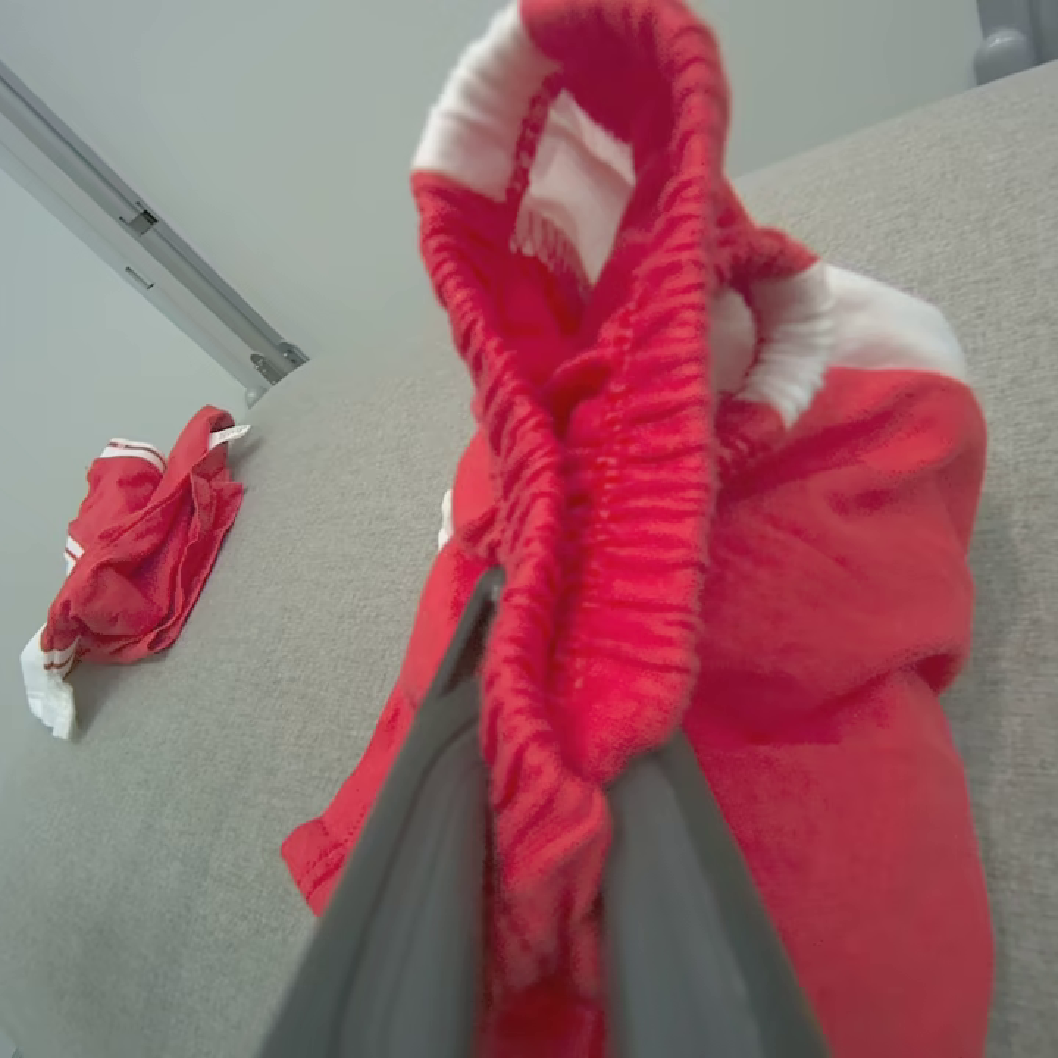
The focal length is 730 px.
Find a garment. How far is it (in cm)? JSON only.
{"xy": [147, 531], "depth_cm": 44.0}
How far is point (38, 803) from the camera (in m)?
0.416
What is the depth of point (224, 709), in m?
0.340
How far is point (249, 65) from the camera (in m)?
0.771
